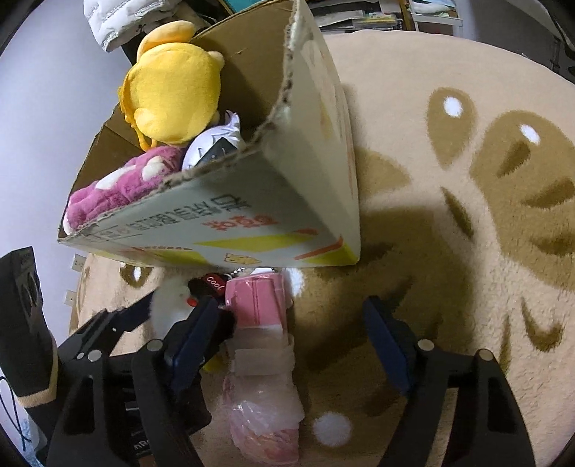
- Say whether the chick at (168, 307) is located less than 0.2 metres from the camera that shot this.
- Yes.
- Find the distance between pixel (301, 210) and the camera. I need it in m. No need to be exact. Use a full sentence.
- The camera sees pixel (301, 210) at a depth of 0.06 metres.
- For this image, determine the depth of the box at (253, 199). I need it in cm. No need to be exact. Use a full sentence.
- The camera sees the box at (253, 199) at a depth of 5 centimetres.
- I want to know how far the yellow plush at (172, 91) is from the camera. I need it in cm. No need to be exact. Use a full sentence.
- The distance from the camera to the yellow plush at (172, 91) is 12 centimetres.
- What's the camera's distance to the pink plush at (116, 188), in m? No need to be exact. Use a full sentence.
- The pink plush at (116, 188) has a depth from the camera of 0.13 metres.
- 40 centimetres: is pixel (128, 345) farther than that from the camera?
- No.
